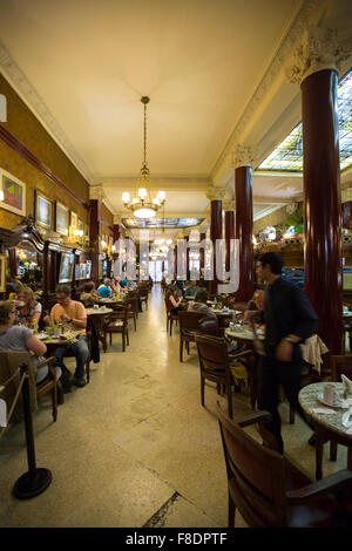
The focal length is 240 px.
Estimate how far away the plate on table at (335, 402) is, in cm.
145.8
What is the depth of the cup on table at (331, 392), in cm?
147.1
